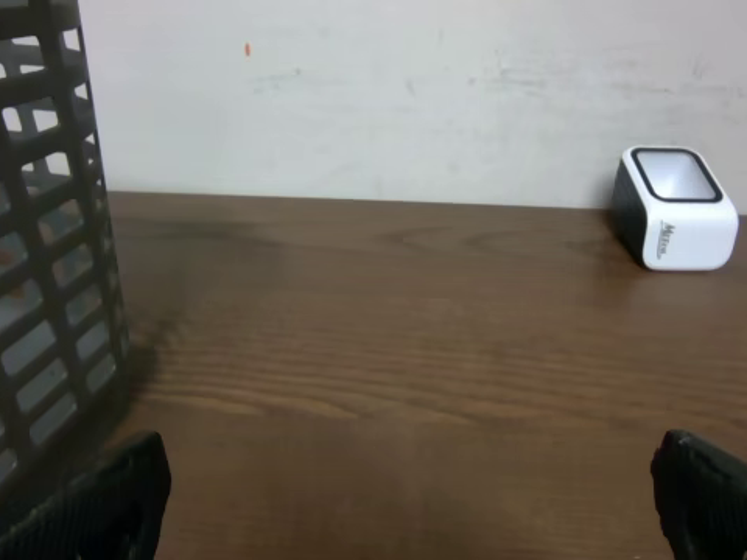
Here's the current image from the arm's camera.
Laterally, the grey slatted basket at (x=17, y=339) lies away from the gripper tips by 17 cm to the left.
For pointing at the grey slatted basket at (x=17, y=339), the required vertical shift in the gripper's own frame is down.
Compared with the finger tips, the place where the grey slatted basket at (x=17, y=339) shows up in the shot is higher.
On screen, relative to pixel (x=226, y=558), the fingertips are higher.
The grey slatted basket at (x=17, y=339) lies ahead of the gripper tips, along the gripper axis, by 11 cm.
